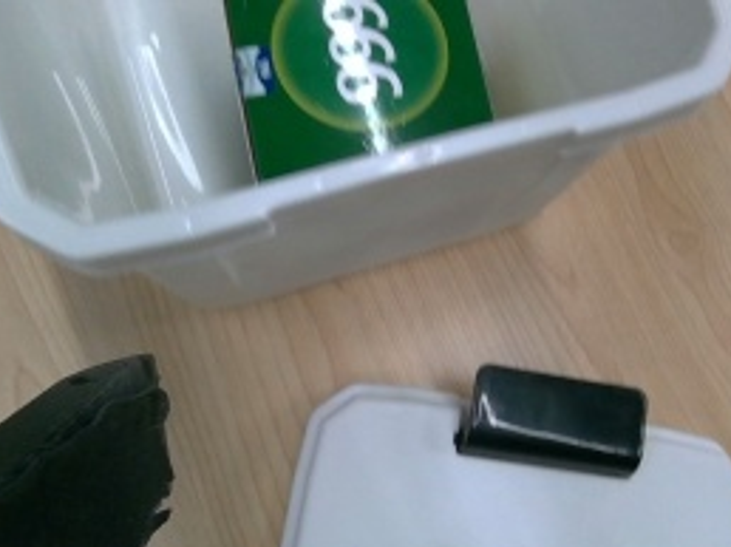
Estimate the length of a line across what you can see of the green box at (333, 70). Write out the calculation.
Actual size: about 7.4 cm
Edges: (240, 91), (473, 39)
Size in pixels = sqrt((473 - 240)^2 + (91 - 39)^2) = 239 px
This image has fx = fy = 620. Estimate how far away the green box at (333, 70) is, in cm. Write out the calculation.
Distance = focal length * actual size / size in pixels = 620 * 7.4 / 239 = 19.2 cm
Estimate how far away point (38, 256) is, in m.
0.244
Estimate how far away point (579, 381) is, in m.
0.225
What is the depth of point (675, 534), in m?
0.234
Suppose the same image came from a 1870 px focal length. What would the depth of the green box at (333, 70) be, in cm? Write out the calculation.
Distance = focal length * actual size / size in pixels = 1870 * 7.4 / 239 = 57.9 cm
